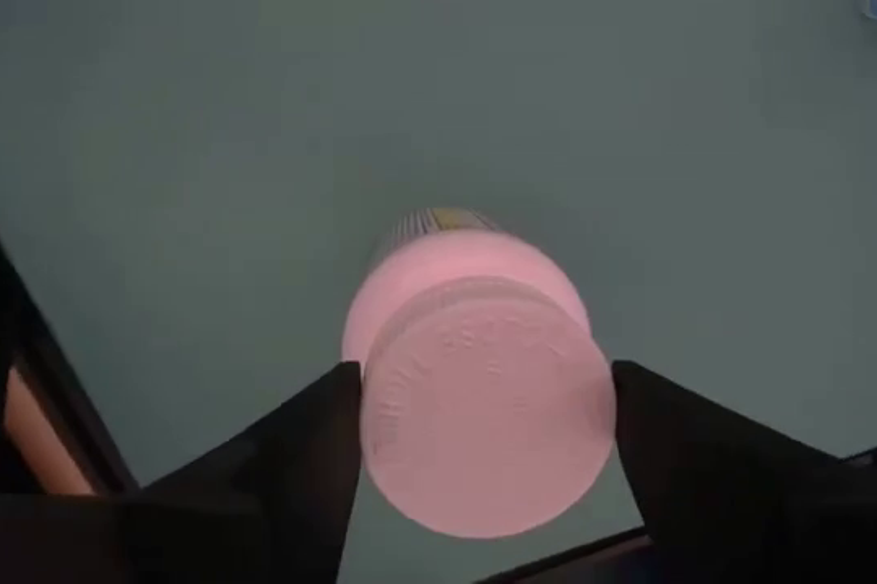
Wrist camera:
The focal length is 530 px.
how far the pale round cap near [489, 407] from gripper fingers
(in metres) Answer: 0.015
